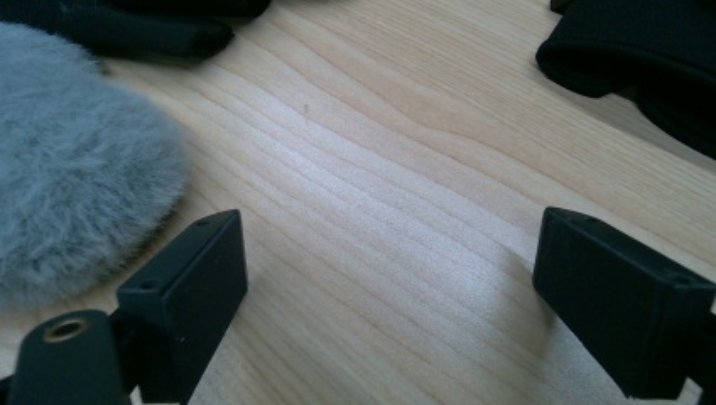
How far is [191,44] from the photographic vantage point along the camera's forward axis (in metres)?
0.137

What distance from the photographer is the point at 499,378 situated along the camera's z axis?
9.2 centimetres

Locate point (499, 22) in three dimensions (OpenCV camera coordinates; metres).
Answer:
(0.061, -0.078, 0.158)

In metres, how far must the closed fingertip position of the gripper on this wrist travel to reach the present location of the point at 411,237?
0.009

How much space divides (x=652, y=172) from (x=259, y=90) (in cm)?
14.0

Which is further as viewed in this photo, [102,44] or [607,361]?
[102,44]

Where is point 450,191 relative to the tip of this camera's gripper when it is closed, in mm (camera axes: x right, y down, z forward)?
(21, -10, 5)

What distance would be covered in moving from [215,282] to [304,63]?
0.103 m

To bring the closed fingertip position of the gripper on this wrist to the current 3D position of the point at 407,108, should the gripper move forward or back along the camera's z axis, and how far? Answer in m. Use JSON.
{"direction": "forward", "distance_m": 0.021}

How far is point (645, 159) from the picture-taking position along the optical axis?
0.405ft

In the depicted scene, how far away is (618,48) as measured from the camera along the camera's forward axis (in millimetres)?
119

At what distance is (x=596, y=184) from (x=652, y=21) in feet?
0.197

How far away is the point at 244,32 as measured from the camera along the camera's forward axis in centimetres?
15.4

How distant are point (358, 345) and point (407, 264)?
0.026 m

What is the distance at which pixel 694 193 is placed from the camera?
11.7cm

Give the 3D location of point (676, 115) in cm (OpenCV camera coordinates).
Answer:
(11.1, -3.0, 12.7)

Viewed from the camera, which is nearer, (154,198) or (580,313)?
(580,313)

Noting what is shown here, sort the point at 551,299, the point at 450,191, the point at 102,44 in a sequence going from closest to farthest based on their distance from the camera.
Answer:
the point at 551,299
the point at 450,191
the point at 102,44

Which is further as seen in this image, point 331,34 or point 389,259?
point 331,34

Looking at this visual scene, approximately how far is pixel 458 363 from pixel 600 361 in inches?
1.29

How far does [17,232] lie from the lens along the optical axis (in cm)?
7.9

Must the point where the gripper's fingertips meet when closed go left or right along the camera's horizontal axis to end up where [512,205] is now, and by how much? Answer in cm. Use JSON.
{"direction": "right", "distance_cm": 4.0}

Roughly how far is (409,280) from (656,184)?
0.089m

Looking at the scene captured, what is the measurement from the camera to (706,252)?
0.108m

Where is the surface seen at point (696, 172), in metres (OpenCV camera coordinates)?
(0.112, -0.010, 0.121)

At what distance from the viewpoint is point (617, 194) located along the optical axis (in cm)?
11.7

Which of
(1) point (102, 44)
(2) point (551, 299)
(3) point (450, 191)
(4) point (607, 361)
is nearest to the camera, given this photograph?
(4) point (607, 361)
